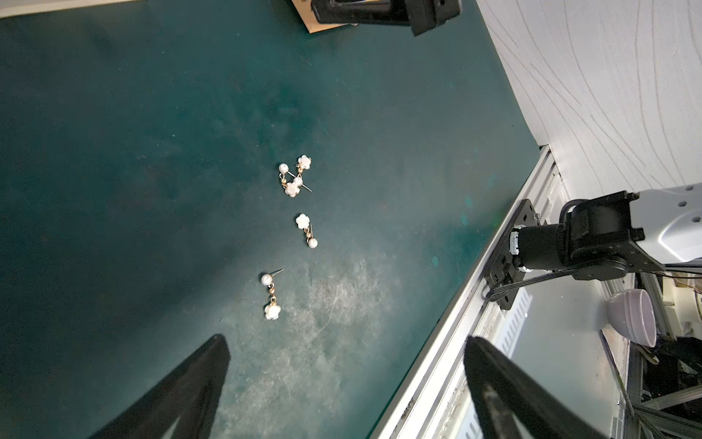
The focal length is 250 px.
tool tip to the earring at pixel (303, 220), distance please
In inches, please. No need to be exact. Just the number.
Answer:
5
